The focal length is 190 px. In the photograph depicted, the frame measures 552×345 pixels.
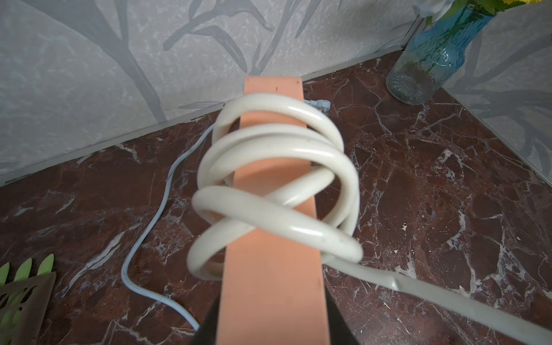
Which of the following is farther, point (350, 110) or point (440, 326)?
point (350, 110)

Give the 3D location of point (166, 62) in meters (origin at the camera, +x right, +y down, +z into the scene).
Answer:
(-0.195, -0.184, 0.348)

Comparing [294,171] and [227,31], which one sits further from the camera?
[227,31]

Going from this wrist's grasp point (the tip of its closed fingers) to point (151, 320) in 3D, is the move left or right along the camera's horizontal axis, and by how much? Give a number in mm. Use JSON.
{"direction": "left", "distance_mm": 173}

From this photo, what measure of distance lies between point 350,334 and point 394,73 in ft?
2.043

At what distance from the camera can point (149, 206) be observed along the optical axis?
1.102ft

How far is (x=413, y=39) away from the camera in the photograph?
0.466 metres

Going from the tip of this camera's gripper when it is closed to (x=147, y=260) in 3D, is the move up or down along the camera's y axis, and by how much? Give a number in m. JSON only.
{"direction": "down", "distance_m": 0.079}

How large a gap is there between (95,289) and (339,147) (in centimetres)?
38.5

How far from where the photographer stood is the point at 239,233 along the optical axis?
6.1 cm

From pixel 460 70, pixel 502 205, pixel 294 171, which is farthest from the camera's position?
pixel 460 70

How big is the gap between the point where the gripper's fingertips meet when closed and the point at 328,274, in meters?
0.265

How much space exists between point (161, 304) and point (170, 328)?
34mm

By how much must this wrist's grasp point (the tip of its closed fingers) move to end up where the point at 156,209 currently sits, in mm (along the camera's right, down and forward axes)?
(-205, 12, 240)

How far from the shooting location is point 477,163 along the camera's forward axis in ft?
1.523

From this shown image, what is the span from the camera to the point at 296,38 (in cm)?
45.1

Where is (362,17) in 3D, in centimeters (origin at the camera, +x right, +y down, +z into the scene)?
(23.1, -37.8, 50.6)

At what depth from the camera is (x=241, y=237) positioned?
0.061 metres

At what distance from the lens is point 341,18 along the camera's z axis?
47.3 centimetres

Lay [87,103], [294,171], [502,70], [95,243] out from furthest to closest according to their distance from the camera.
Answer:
[502,70]
[87,103]
[95,243]
[294,171]

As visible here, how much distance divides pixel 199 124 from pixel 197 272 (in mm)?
398

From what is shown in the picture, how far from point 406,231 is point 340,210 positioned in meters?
0.372

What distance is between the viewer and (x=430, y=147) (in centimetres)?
46.8

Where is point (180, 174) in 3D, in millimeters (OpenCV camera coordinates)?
(-179, 5, 367)

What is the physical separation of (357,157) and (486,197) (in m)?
0.294

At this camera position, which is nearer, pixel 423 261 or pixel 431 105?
pixel 423 261

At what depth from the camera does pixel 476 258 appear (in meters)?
0.362
